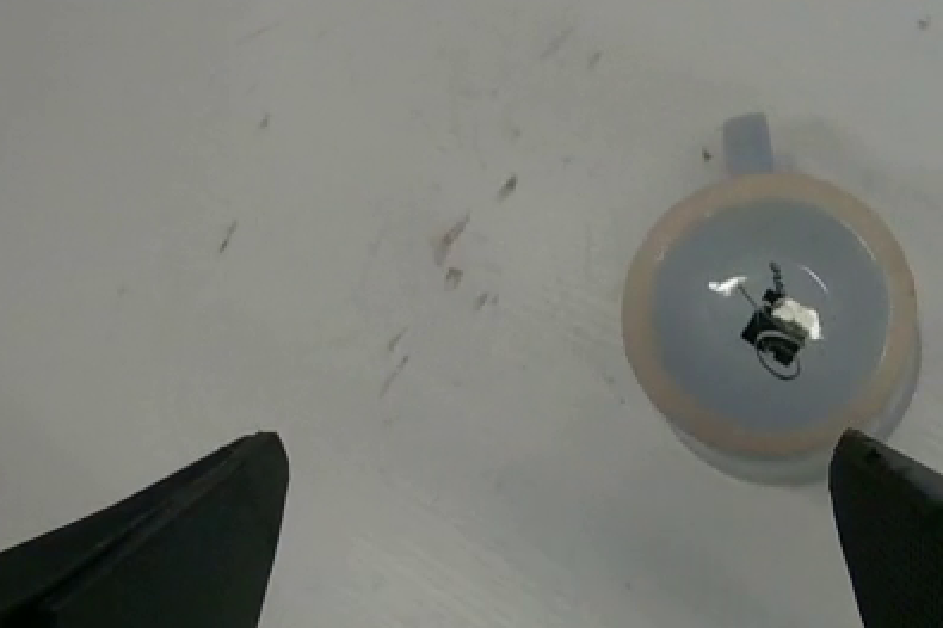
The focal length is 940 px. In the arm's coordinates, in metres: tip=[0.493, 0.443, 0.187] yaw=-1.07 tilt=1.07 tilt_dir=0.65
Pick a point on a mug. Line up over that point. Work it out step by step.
Mug: at (767, 302)
Spot straight below the gripper: (697, 464)
Gap right in the image ≈ 0.030 m
Gap up in the image ≈ 0.035 m
Image right, in the arm's axes = (cos(yaw), sin(yaw)) = (cos(-1.07), sin(-1.07)) = (0.480, -0.877)
Image up, in the arm's axes = (-sin(yaw), cos(yaw)) = (0.877, 0.480)
Move = gap right · image right + gap up · image up = 0.030 · (0.480, -0.877) + 0.035 · (0.877, 0.480) = (0.045, -0.010) m
Target = tip + move = (0.493, 0.443) + (0.045, -0.010) = (0.538, 0.433) m
Distance to move = √(0.045² + (-0.010)²) = 0.046 m
Lined up to begin with (within 0.02 m)? 0.046 ≥ 0.02, so no
